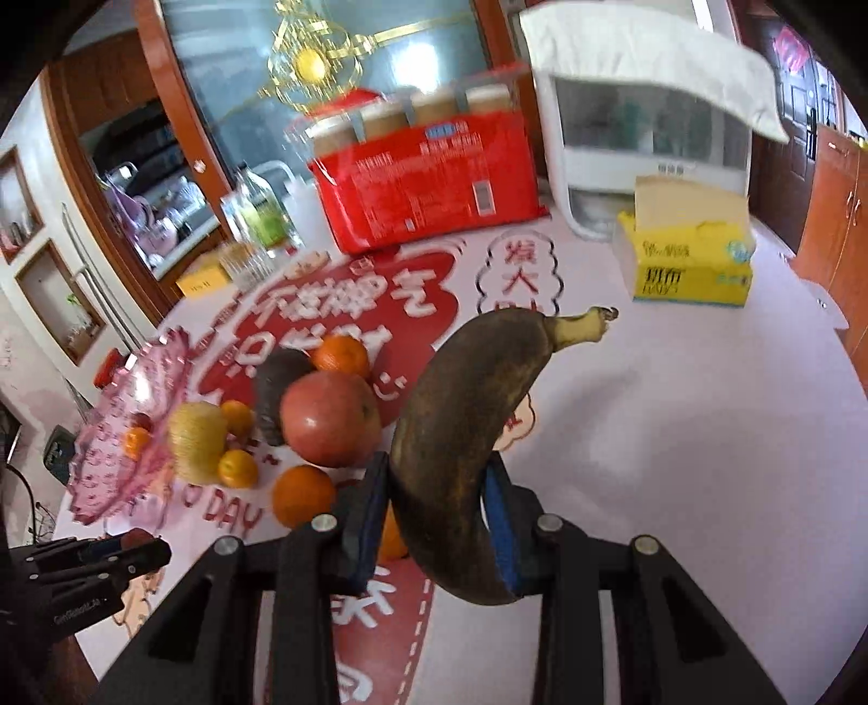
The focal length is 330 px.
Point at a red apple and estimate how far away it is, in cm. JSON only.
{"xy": [330, 417], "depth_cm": 18.9}
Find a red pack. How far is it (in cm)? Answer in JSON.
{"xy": [465, 172], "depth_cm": 34.9}
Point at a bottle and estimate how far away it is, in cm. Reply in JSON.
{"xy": [269, 226], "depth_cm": 52.8}
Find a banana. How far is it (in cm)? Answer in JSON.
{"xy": [462, 400], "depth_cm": 10.1}
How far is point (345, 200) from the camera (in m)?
0.38
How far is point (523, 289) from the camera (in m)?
0.31
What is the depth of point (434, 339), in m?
0.29
